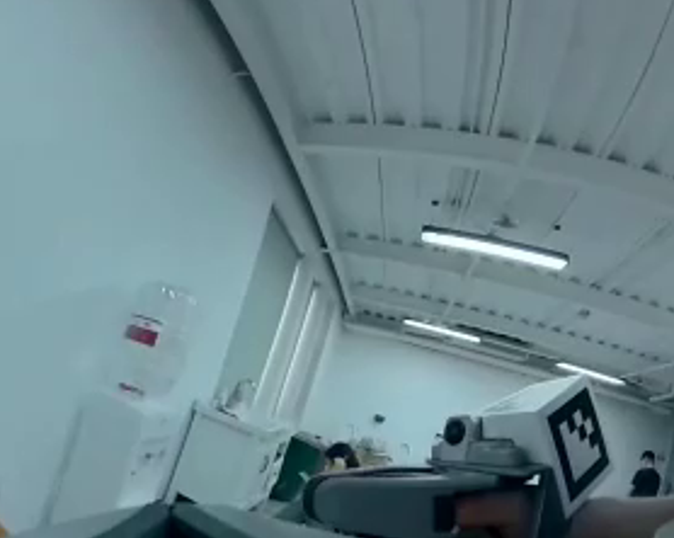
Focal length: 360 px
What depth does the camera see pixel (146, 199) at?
157 cm
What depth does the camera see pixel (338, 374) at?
593 cm
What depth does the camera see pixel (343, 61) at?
251 cm
